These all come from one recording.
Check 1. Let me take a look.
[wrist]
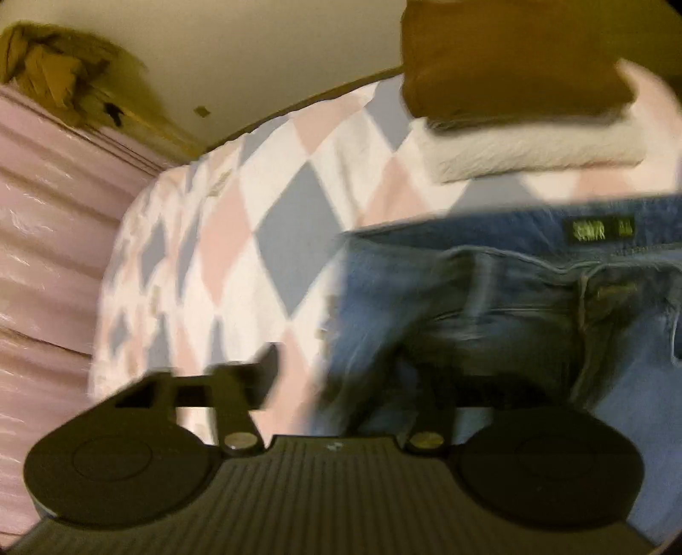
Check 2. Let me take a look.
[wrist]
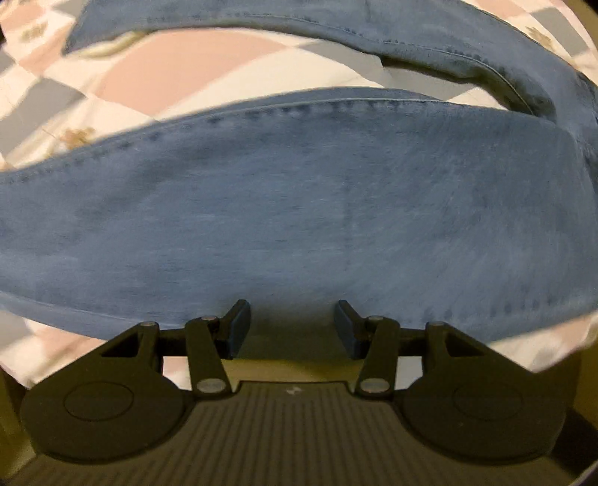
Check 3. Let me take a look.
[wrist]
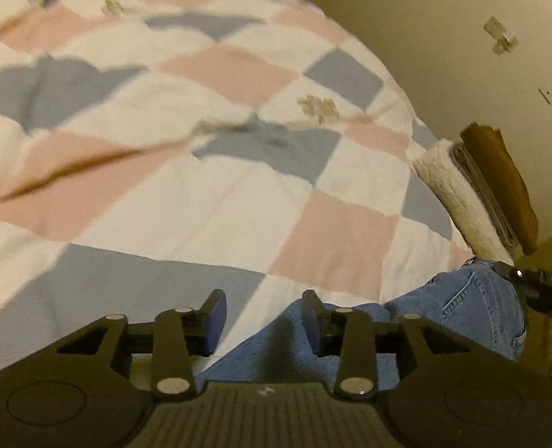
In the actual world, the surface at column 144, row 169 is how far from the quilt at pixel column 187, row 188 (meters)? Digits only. 0.039
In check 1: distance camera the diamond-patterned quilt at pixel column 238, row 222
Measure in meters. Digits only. 0.456
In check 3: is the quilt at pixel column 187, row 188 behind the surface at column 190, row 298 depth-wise yes
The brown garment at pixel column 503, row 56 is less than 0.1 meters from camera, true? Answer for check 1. no
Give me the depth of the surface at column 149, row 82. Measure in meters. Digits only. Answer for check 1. 1.362
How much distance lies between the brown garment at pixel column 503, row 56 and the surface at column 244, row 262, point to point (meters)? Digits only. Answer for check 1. 0.399
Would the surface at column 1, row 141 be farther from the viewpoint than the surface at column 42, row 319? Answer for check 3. yes
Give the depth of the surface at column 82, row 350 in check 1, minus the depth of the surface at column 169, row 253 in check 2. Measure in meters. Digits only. 0.998
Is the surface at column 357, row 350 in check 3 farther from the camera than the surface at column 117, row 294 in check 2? no
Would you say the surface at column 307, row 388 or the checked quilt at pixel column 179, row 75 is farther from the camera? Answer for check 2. checked quilt at pixel column 179, row 75
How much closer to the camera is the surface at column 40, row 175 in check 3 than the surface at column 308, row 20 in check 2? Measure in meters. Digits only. 0.038
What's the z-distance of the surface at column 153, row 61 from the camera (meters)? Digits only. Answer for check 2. 0.211
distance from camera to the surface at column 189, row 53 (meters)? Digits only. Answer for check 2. 0.209
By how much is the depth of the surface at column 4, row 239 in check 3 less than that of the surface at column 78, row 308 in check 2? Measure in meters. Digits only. 0.031
